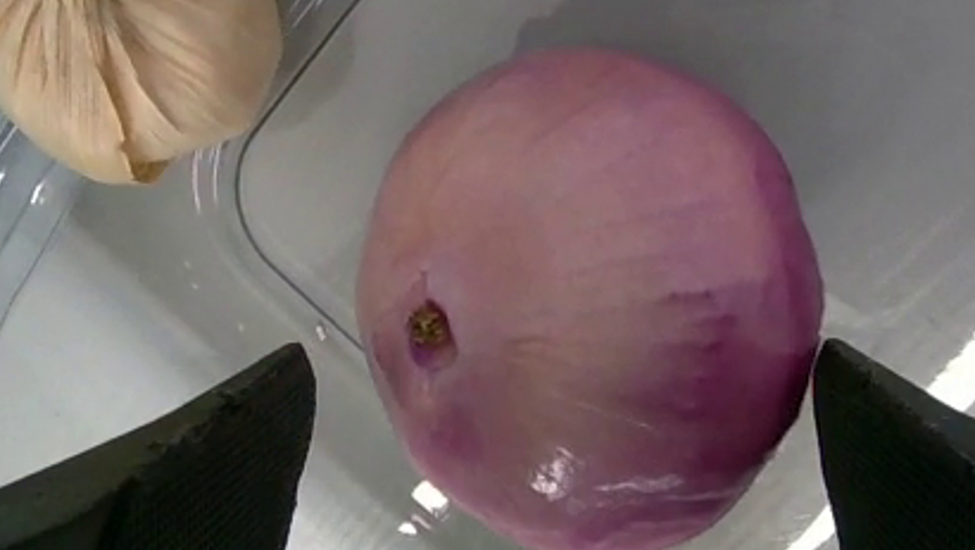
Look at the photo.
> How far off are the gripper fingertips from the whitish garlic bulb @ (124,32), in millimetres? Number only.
82
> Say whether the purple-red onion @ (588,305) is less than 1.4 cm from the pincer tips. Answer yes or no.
no
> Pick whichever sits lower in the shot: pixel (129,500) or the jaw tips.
pixel (129,500)
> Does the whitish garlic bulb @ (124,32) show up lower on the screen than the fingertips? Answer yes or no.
no
